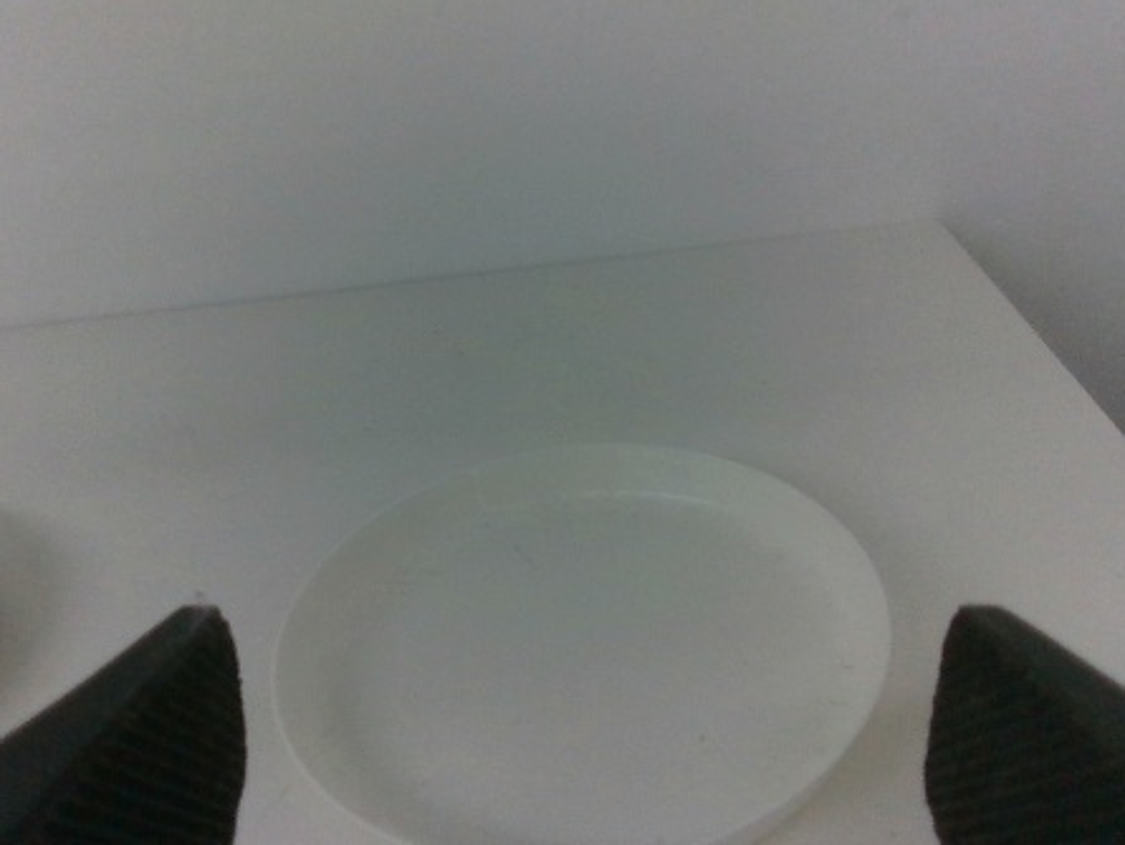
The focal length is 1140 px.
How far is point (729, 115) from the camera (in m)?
0.60
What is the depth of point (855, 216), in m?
0.63
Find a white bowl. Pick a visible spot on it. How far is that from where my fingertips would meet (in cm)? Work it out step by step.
Where the fingertips would meet: pixel (590, 692), depth ~ 11.9 cm
White bowl: pixel (582, 636), depth ~ 36.6 cm
Forward = object depth - fingertip depth = 36.6 - 11.9 = 24.7 cm
Right of the fingertips ~ 1.1 cm
Down from the fingertips ~ 4.8 cm
Straight-line distance = sqrt(forward**2 + right**2 + down**2) = sqrt(24.7**2 + 1.1**2 + 4.8**2) = 25.2 cm
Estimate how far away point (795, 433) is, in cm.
46.3
